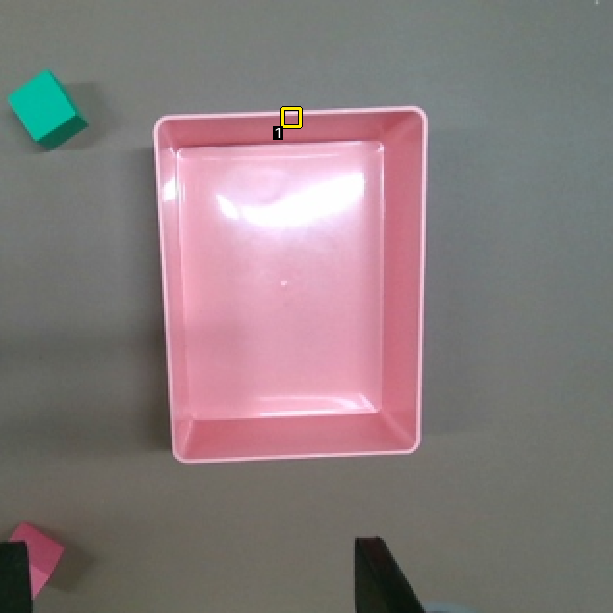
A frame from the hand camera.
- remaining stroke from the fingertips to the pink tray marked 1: 36 cm
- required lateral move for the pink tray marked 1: right
